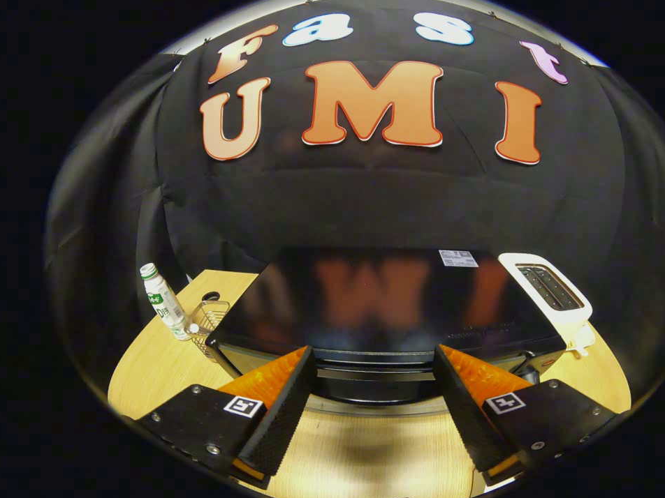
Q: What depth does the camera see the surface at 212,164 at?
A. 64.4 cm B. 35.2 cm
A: A
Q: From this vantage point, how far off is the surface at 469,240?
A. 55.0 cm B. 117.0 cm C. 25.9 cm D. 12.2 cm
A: A
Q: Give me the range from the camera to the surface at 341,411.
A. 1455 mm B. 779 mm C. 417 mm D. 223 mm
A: D
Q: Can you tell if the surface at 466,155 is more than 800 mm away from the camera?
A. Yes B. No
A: B
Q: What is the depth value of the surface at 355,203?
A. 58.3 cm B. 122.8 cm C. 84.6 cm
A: A
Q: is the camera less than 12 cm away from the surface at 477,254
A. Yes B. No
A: B
